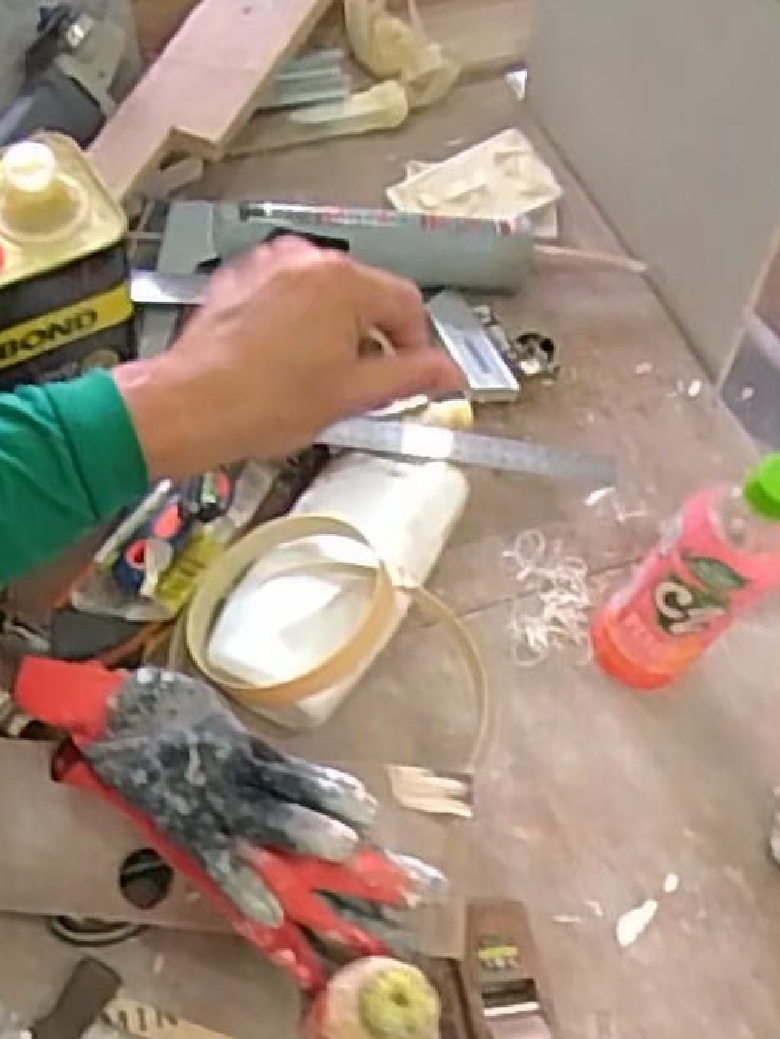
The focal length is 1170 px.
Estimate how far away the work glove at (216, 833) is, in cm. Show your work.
Edges: (35, 656), (383, 957)
Physical span ≈ 24.8 cm
Span in the image = √((383 - 35)² + (957 - 656)²) = 460 px
Distance = focal length × physical span / span in the image = 1170 × 24.8 / 460 = 63.1 cm
